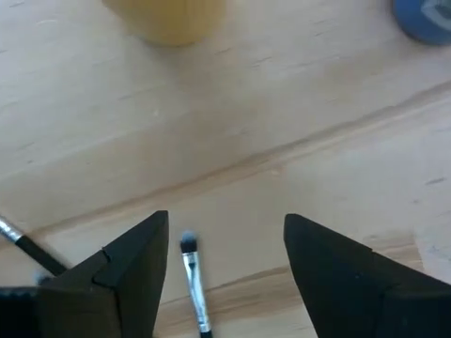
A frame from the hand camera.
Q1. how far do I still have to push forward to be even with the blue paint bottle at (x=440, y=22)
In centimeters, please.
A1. 3.8cm

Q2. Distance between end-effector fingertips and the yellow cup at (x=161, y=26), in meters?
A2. 0.089m

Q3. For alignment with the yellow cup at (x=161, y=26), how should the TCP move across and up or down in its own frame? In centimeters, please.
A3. left: 2.7cm / up: 7.0cm

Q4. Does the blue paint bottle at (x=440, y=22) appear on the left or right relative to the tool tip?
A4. right

